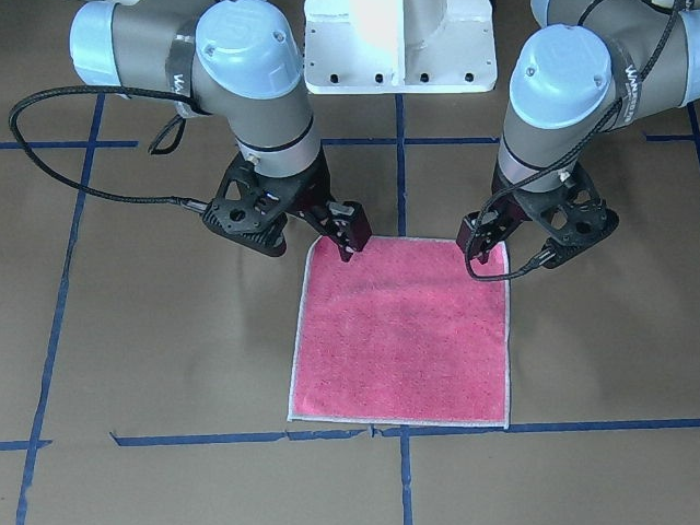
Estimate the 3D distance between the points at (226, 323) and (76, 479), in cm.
22.9
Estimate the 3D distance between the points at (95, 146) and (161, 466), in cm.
43.9
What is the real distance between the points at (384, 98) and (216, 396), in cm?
46.0
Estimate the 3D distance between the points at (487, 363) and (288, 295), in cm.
24.7
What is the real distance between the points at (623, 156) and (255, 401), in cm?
56.8
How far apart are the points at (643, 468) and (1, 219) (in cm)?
81.5
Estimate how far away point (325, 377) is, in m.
0.852
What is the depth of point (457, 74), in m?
1.026
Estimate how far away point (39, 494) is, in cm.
78.6
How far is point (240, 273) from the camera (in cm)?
90.5
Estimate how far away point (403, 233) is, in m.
0.934
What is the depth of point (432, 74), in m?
1.020
